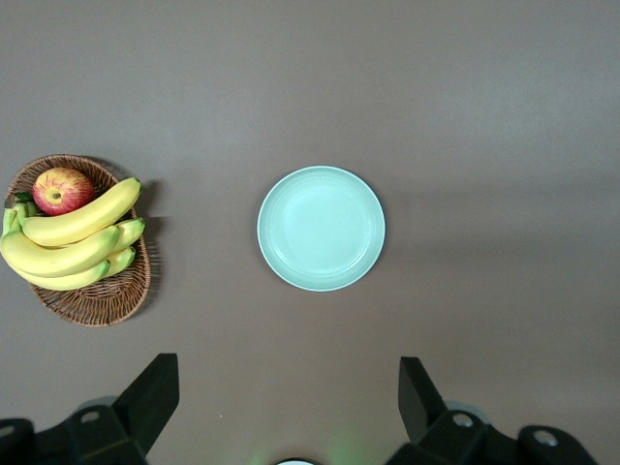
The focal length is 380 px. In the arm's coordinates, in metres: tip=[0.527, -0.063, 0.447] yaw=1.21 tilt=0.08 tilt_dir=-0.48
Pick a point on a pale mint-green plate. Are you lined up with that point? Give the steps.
Pale mint-green plate: pixel (322, 222)
Spot straight below the gripper: (309, 229)
Gap right in the picture: about 0.021 m
Gap up in the picture: about 0.010 m
Picture right, in the arm's axes = (cos(yaw), sin(yaw)) = (cos(1.21), sin(1.21)) = (0.353, 0.936)
Picture up, in the arm's axes = (-sin(yaw), cos(yaw)) = (-0.936, 0.353)
Move = gap right * picture right + gap up * picture up = 0.021 * (0.353, 0.936) + 0.010 * (-0.936, 0.353) = (-0.002, 0.023) m
Goal = tip + move = (0.527, -0.063) + (-0.002, 0.023) = (0.525, -0.040) m
Length of the move = sqrt((-0.002)^2 + 0.023^2) = 0.023 m
Lined up (within 0.02 m)? 0.023 >= 0.02, so no
